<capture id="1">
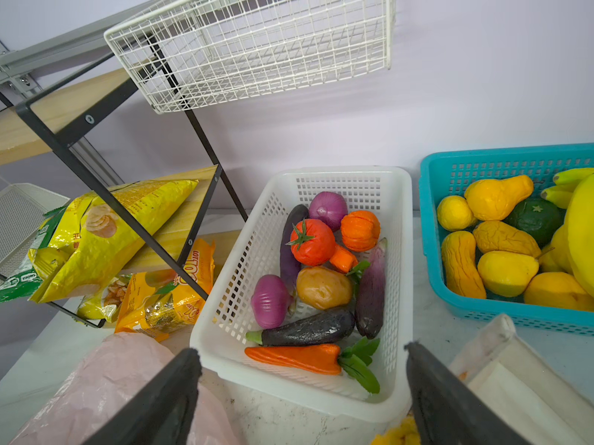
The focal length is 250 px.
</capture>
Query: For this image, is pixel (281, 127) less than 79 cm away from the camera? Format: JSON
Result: {"result": true}
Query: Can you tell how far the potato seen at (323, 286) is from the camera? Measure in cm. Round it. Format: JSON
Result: {"result_cm": 38}
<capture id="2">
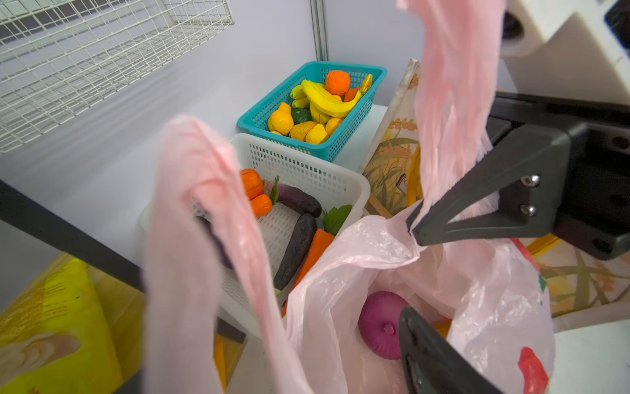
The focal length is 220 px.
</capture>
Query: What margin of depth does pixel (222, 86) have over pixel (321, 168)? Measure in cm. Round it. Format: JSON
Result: {"result_cm": 8}
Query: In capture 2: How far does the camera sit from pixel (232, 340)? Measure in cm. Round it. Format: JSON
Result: {"result_cm": 32}
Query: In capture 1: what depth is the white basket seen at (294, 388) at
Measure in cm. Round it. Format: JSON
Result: {"result_cm": 26}
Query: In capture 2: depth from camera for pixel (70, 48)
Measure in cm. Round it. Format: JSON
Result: {"result_cm": 28}
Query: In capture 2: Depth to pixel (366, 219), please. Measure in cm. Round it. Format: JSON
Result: {"result_cm": 16}
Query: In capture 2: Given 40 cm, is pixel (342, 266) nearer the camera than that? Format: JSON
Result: {"result": true}
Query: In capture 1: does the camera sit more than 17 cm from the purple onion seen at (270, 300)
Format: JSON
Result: {"result": true}
